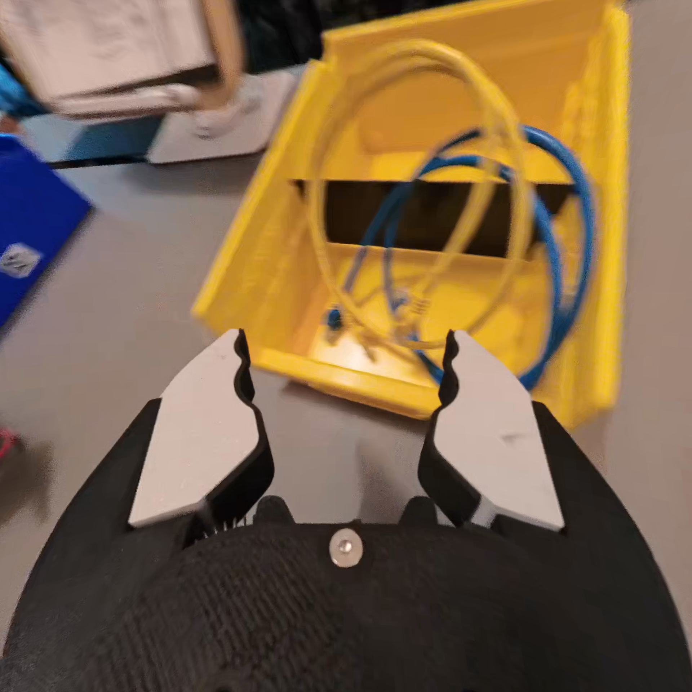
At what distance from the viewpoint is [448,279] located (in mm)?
254

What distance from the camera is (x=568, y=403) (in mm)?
134

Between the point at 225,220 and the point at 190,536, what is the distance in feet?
1.268

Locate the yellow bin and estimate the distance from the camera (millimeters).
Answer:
(269,239), 225 millimeters

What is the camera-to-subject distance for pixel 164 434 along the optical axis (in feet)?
0.245

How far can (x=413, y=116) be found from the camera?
0.290 metres

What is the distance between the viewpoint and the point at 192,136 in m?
0.450

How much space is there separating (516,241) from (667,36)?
37.3 centimetres

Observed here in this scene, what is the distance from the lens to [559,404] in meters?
0.140

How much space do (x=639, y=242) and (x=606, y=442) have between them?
6.29 inches

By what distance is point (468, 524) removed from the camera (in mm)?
64

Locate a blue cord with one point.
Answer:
(588, 239)

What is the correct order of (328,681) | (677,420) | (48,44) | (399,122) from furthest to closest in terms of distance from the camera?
(48,44) → (399,122) → (677,420) → (328,681)

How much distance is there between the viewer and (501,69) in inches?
9.34

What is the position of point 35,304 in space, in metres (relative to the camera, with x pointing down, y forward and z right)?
(-0.059, 0.412, -0.441)

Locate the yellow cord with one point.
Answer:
(483, 150)

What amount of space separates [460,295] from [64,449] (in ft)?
1.391

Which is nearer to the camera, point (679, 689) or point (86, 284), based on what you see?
point (679, 689)

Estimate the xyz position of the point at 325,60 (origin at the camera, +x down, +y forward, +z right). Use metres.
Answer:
(-0.251, 0.256, -0.018)

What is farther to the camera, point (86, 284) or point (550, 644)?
point (86, 284)
